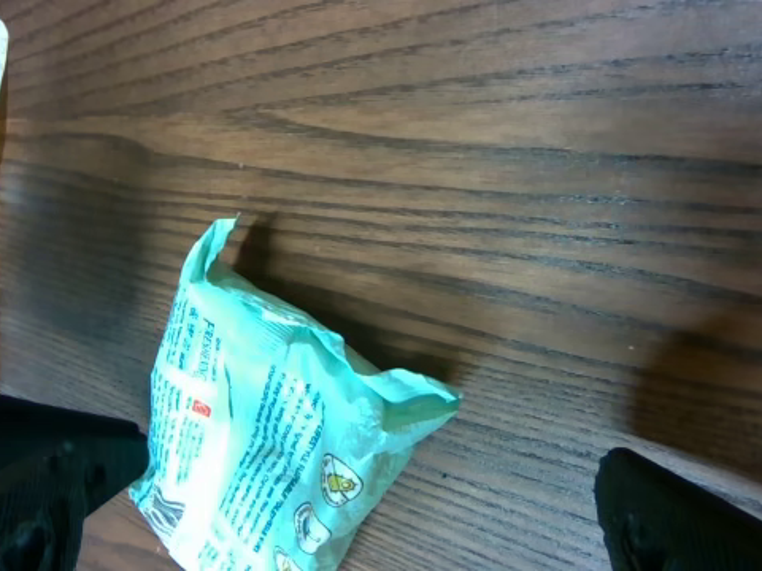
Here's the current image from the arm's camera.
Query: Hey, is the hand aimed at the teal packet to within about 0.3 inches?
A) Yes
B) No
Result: B)
